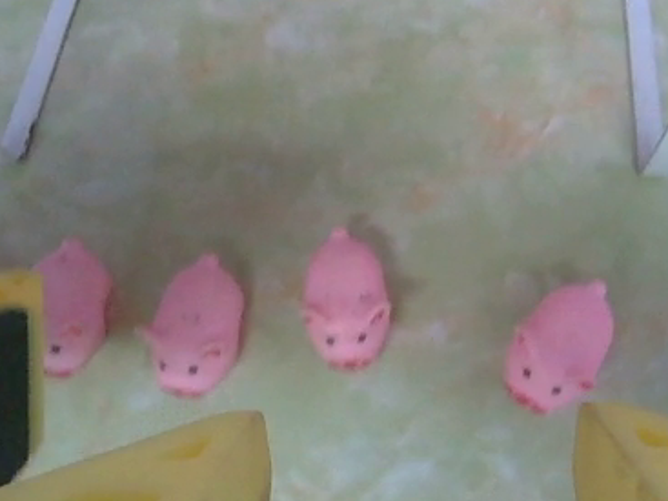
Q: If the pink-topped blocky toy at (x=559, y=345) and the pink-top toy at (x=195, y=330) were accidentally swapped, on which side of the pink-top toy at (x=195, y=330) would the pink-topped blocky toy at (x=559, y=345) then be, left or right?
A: left
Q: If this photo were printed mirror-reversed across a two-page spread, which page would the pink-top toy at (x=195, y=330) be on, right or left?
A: right
